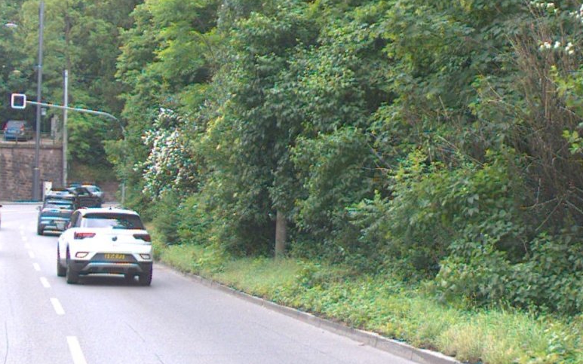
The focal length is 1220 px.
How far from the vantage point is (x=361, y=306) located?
1696cm

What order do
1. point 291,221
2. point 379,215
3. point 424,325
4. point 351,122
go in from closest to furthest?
point 424,325 → point 379,215 → point 351,122 → point 291,221

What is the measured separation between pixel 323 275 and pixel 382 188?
1.80 meters

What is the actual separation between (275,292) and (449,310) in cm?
692

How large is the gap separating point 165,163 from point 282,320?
23479 millimetres

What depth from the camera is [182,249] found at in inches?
1418

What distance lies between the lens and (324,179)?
834 inches

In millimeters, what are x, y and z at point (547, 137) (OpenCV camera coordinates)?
(3216, -535, 15126)

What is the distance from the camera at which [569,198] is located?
15588 millimetres

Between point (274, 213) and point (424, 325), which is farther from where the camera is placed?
point (274, 213)

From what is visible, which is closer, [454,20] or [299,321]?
[299,321]

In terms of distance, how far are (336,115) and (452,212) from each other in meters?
5.95

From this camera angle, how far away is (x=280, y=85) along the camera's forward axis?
79.1 feet

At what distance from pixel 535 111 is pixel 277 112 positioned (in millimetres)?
10071

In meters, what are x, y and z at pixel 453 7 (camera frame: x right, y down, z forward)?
(2.56, -2.63, 19.20)

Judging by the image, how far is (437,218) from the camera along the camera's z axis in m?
16.4

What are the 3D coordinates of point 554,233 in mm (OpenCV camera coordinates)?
(3362, 618, 15390)

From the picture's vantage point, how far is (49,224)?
5375 cm

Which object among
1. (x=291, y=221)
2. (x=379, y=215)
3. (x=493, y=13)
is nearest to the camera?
(x=379, y=215)

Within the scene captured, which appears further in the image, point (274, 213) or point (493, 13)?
point (274, 213)

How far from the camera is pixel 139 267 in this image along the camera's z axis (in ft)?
82.5

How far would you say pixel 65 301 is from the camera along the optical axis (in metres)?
21.3

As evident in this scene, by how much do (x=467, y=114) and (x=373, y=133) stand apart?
12.9 feet
